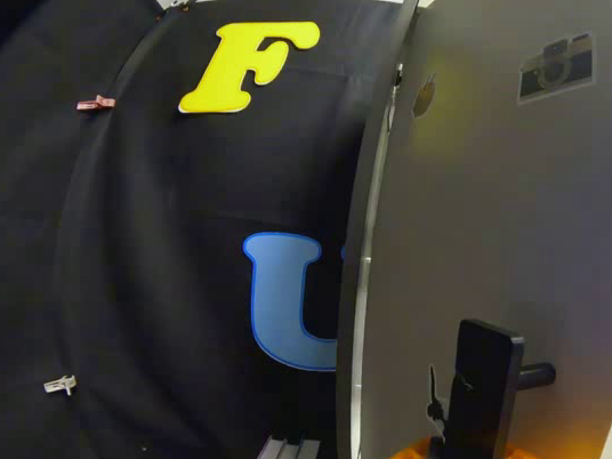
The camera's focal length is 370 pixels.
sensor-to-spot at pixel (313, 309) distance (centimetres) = 71.3
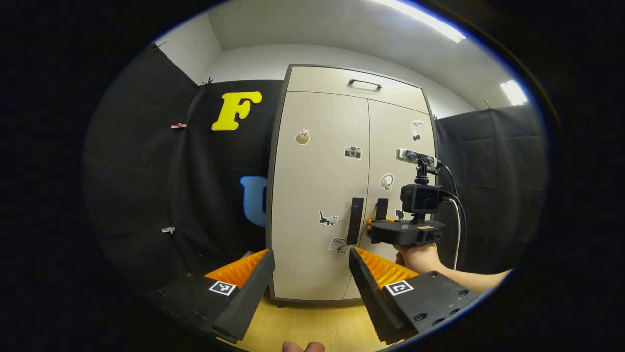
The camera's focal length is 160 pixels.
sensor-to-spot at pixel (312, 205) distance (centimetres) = 40.2
